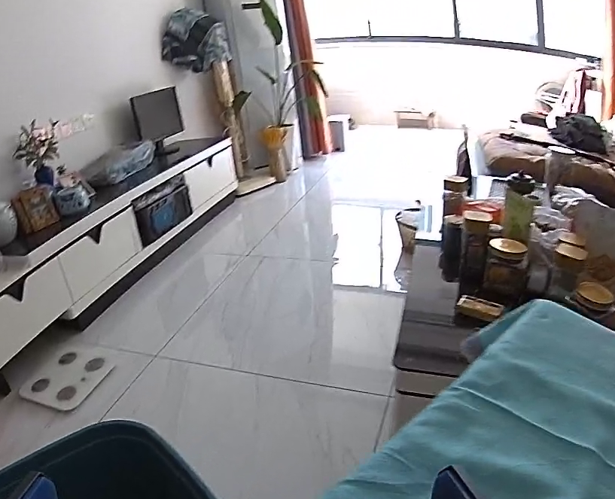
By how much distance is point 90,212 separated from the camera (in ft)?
5.831

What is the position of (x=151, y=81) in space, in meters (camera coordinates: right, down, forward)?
(-0.924, -1.096, 2.671)

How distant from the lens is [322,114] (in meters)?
3.667

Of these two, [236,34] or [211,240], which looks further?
[236,34]

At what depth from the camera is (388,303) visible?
5.809ft

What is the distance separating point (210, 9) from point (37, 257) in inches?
96.44

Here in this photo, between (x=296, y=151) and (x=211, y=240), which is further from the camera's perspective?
(x=296, y=151)

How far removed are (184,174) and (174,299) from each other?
819 mm

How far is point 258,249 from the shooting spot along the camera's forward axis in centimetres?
230.8

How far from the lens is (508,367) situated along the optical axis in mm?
280

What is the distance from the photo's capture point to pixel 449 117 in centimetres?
464.5

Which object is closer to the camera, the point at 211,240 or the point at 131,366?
the point at 131,366

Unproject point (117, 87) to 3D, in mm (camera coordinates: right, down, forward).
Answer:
(-1030, -971, 2377)

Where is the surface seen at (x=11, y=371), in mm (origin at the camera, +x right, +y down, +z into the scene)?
(-1146, 432, 1486)

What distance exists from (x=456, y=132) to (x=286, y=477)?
4.194 m

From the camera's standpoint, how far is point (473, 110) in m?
4.532

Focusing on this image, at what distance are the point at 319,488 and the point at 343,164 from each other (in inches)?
113.58

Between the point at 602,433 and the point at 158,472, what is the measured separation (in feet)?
1.012

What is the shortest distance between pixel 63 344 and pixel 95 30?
1710 millimetres

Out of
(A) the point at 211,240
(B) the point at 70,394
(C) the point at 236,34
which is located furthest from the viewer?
(C) the point at 236,34

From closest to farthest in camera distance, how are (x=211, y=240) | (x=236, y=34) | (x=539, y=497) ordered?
(x=539, y=497) → (x=211, y=240) → (x=236, y=34)

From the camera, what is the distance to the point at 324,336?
160.2 cm

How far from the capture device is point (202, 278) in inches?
81.48
